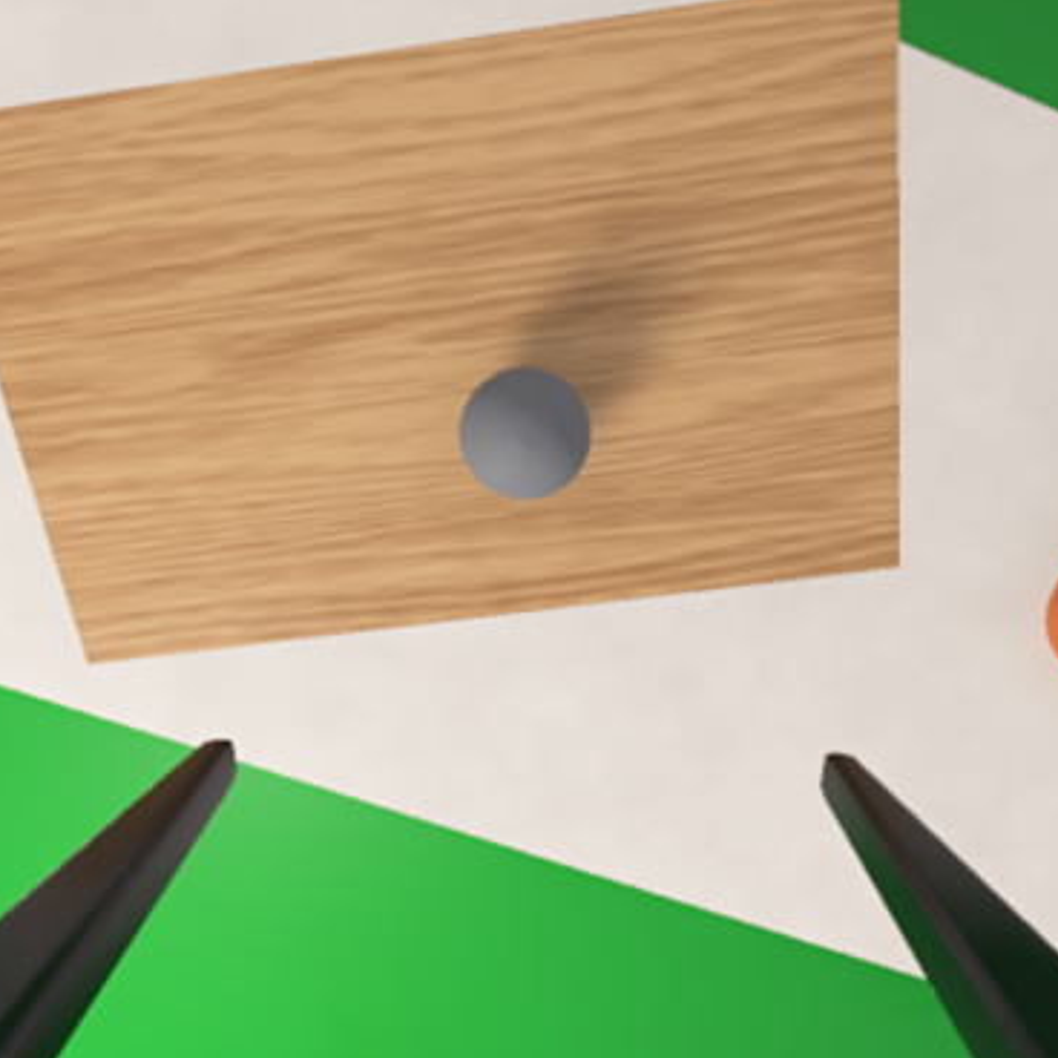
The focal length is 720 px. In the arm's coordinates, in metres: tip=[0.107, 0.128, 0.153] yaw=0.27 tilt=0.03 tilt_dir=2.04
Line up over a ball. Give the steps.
Ball: at (524, 432)
Spot straight below the gripper: (541, 456)
Gap right in the image ≈ -0.008 m
Gap up in the image ≈ 0.010 m
Image right, in the arm's axes = (cos(yaw), sin(yaw)) = (cos(0.27), sin(0.27)) = (0.964, 0.267)
Image up, in the arm's axes = (-sin(yaw), cos(yaw)) = (-0.267, 0.964)
Move = gap right × image right + gap up × image up = -0.008 × (0.964, 0.267) + 0.010 × (-0.267, 0.964) = (-0.010, 0.008) m
New position = tip + move = (0.107, 0.128) + (-0.010, 0.008) = (0.097, 0.136) m
Distance to move = √((-0.010)² + 0.008²) = 0.013 m
Already lined up (within 0.02 m)? 0.013 < 0.02, so yes
